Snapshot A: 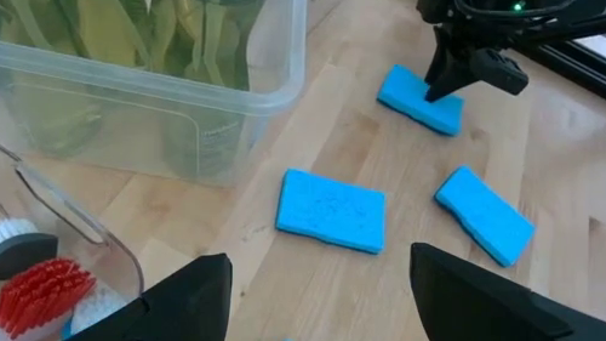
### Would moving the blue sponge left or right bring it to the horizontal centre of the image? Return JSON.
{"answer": "left"}

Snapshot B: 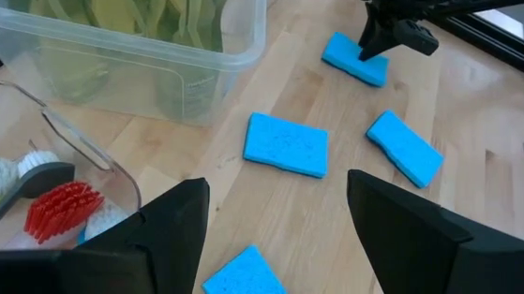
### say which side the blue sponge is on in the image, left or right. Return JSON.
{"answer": "right"}

